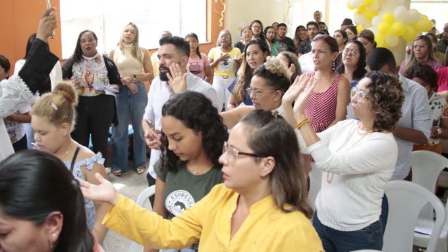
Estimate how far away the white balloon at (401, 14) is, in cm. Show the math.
Endpoints: (400, 5), (400, 21)
True size: about 24.3 cm
Apparent size = 21 - 5 = 16 px
Focal length: about 410 px
Depth = focal length * true size / apparent size = 410 * 24.3 / 16 = 622.7 cm
